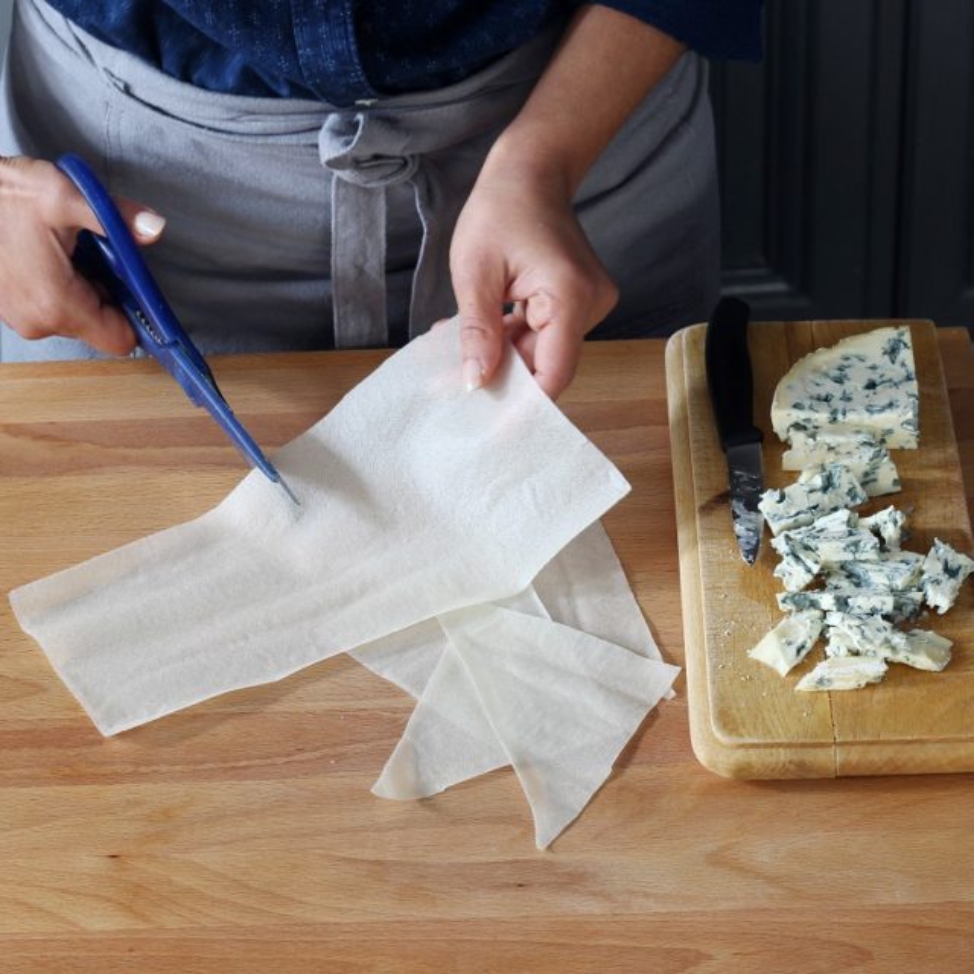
how long is the thing, the scissors located at [151, 311]
No need to be exact. about 0.21 m
Planning a pinch grasp: is the knife located at [735, 420] narrower than the 0.007 m finger gap? (Y/N) N
